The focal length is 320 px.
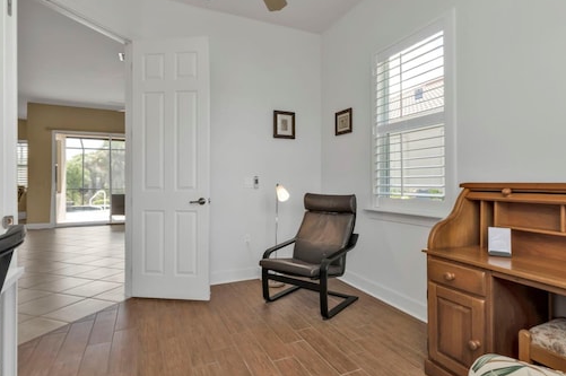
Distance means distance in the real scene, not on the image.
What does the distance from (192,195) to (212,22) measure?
6.40 ft

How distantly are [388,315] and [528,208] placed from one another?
1405mm

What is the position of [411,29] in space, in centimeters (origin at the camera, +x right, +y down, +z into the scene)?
(108, -133, 265)

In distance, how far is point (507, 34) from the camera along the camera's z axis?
1939 millimetres

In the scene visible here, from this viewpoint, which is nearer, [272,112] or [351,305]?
[351,305]

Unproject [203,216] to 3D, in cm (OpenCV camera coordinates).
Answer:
(-74, 26, 308)

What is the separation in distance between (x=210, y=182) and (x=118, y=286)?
1.44 metres

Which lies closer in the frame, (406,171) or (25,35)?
(406,171)

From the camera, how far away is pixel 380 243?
10.2ft

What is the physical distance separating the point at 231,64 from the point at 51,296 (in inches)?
116

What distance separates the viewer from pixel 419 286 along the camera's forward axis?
8.64 feet

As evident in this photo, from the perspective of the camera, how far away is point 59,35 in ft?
13.3

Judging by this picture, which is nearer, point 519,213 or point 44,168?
point 519,213

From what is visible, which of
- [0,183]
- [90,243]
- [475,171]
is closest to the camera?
[0,183]

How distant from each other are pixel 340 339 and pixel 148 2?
11.6 ft

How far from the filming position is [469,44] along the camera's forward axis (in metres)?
2.18

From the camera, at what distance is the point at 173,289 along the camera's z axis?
3.10 m

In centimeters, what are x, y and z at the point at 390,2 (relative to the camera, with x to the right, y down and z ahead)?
(98, -170, 288)

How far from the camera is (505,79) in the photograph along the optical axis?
1.96 metres

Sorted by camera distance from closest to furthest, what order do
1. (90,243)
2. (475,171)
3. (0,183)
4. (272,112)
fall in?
1. (0,183)
2. (475,171)
3. (272,112)
4. (90,243)

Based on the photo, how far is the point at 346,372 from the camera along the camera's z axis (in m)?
1.93

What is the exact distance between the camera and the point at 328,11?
11.4 feet

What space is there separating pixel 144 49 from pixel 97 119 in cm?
573
